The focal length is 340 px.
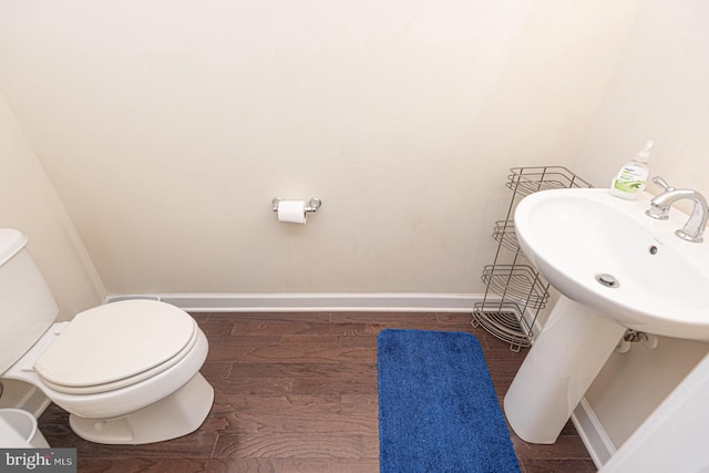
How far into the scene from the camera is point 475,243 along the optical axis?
160cm

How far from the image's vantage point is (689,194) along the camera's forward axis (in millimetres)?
821

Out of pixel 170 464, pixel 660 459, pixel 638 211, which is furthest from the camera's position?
pixel 170 464

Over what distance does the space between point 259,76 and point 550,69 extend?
1.03 m

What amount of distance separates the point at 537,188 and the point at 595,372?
28.5 inches

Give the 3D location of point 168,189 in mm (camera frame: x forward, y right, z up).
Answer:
(1462, -788, 198)

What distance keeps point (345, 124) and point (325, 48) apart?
0.87ft

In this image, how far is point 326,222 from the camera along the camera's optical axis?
1.56m

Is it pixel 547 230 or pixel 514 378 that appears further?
pixel 514 378

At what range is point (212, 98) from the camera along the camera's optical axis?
4.14 feet

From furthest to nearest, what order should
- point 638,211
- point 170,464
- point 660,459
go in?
point 170,464 → point 638,211 → point 660,459

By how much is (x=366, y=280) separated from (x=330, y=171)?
61 cm

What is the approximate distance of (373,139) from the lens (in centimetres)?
135

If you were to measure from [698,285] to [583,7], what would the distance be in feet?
3.04

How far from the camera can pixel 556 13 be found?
3.71 ft

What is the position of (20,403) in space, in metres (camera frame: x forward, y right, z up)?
(1.29, -1.25, -0.62)

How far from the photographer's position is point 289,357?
157 centimetres

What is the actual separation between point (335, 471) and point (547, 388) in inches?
30.2

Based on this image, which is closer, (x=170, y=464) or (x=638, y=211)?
(x=638, y=211)

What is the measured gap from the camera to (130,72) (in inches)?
47.8

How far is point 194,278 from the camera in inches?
67.7

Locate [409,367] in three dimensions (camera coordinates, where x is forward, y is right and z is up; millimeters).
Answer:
(1508, 240, -573)
